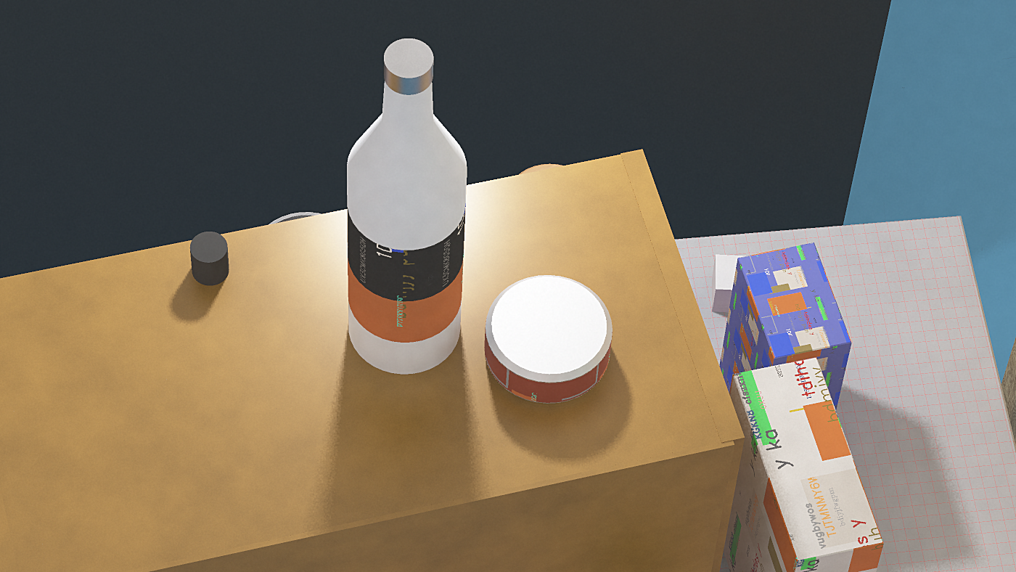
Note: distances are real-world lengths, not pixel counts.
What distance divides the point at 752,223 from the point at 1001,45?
1.881 feet

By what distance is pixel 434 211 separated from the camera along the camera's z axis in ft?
6.701

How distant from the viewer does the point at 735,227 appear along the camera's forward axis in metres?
3.202

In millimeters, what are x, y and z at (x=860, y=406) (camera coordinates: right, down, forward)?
(278, 95, 2578)

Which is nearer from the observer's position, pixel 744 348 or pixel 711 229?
pixel 744 348

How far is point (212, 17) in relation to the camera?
2824 mm

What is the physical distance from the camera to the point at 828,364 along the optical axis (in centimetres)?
242.8

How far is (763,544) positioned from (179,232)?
91.0cm

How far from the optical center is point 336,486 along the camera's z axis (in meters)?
2.146

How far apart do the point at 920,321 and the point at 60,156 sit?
82.7 cm

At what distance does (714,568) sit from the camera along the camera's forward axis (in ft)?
7.642

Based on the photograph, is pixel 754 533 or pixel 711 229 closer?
pixel 754 533

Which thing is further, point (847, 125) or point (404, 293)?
point (847, 125)

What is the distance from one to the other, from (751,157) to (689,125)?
0.289 feet

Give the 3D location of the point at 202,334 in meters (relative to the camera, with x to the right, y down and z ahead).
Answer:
(-0.206, 0.033, 2.207)

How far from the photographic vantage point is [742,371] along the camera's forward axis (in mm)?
2505

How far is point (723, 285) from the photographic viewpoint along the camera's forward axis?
2596 millimetres
